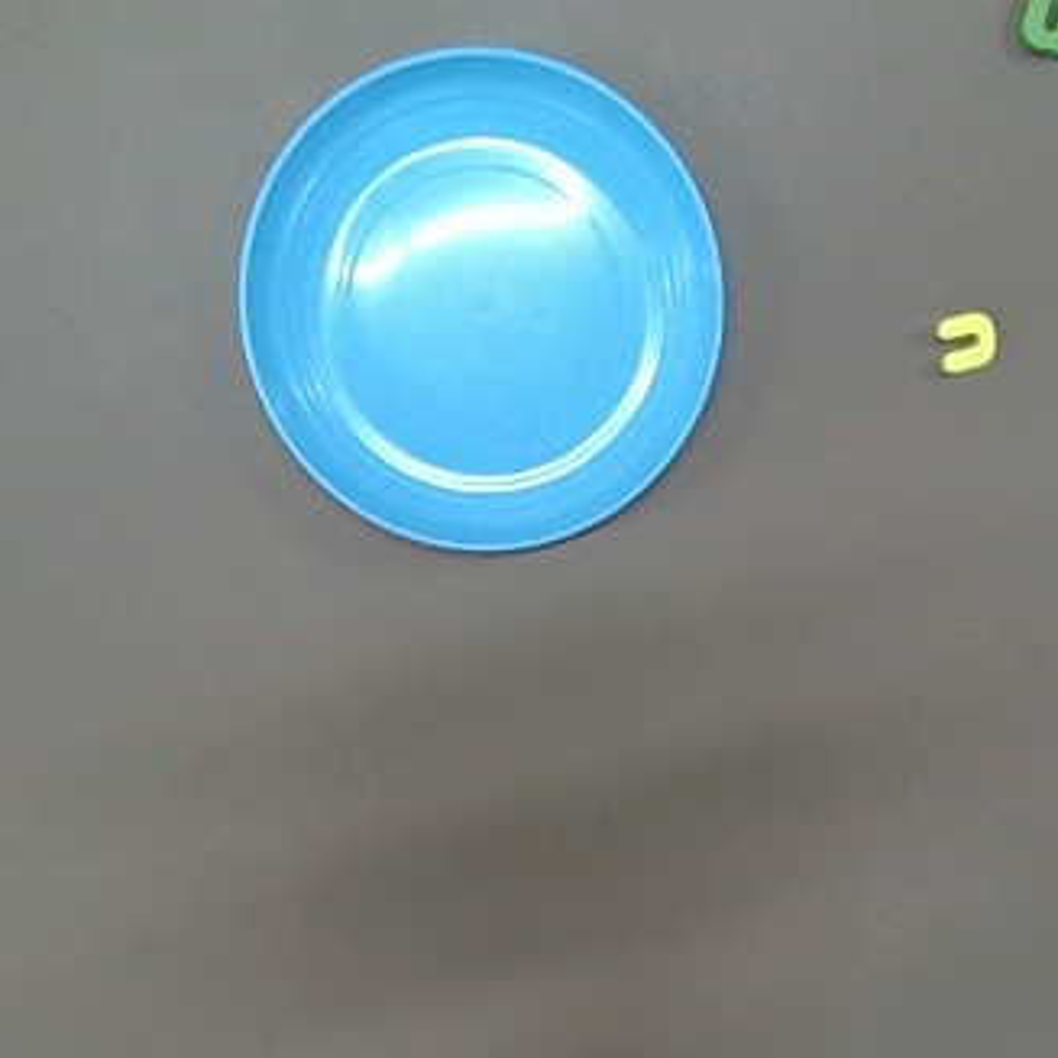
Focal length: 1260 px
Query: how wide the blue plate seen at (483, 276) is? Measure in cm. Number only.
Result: 19.7
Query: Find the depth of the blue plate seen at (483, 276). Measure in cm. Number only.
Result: 52.4
